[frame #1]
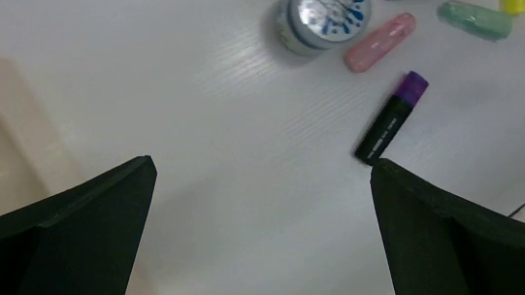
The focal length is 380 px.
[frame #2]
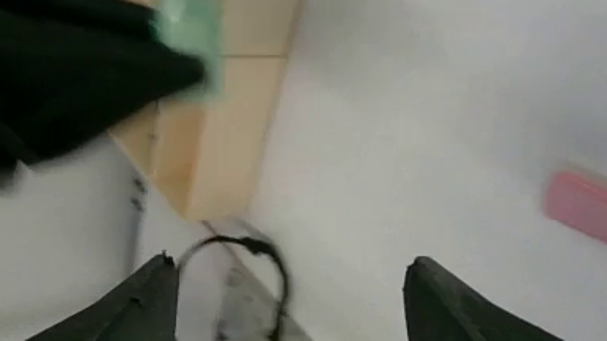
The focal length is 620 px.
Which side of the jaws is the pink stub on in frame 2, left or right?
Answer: right
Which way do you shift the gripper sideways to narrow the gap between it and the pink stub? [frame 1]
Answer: right
